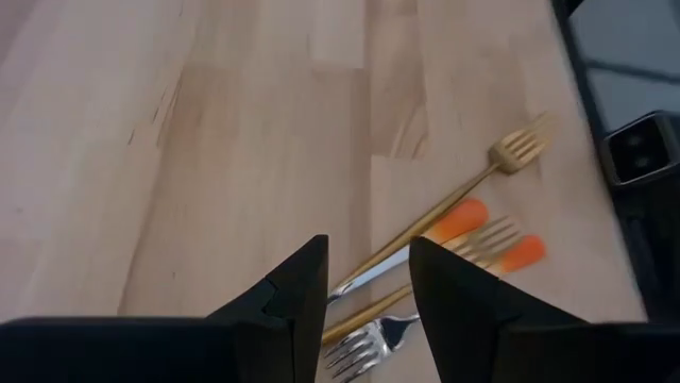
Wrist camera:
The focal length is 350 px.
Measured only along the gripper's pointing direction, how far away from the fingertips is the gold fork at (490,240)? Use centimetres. The gold fork at (490,240) is 11.8 centimetres ahead.
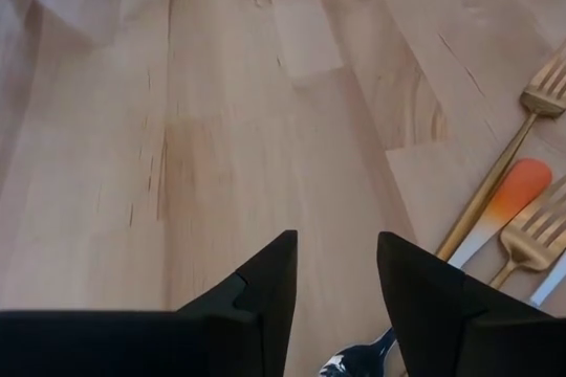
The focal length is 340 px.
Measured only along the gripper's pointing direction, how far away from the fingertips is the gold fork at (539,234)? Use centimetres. The gold fork at (539,234) is 6.2 centimetres ahead.
